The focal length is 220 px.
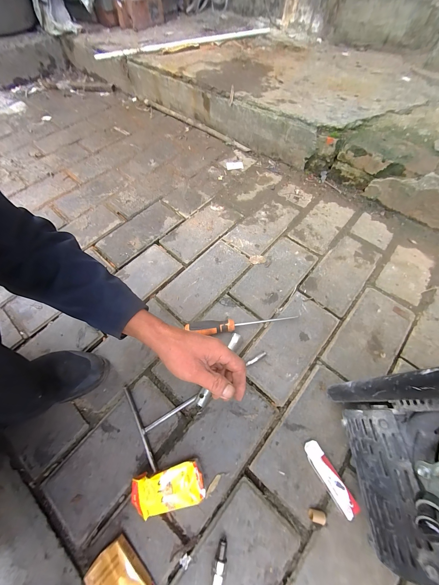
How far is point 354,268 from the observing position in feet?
1.878

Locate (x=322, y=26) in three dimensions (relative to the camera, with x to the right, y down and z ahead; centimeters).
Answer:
(44.2, -115.3, 92.4)

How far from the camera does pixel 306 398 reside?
430 millimetres

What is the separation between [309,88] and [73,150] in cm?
90.5

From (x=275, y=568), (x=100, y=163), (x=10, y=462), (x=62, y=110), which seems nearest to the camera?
(x=275, y=568)

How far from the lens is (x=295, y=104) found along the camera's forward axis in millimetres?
687

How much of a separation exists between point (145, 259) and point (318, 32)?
132.6 cm

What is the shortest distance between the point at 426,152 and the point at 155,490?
984 millimetres

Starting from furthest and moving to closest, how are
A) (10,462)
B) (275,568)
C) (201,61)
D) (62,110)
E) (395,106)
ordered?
(62,110), (201,61), (395,106), (10,462), (275,568)

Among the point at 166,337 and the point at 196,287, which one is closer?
the point at 166,337

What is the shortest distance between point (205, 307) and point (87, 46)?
154.6cm

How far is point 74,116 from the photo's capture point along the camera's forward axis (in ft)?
3.291

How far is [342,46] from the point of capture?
3.006 feet

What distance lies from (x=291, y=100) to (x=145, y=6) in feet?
4.024

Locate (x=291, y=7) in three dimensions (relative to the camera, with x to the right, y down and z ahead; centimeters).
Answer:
(35.2, -139.8, 104.8)

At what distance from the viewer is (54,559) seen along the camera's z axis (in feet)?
1.129

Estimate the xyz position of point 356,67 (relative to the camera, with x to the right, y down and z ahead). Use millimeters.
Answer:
(525, -866, 824)

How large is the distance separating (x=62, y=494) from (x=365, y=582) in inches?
19.27

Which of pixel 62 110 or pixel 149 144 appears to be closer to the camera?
pixel 149 144

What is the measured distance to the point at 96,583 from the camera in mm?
325

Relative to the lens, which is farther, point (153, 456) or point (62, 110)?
point (62, 110)

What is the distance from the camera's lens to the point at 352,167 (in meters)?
0.645

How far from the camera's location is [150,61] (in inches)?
37.16
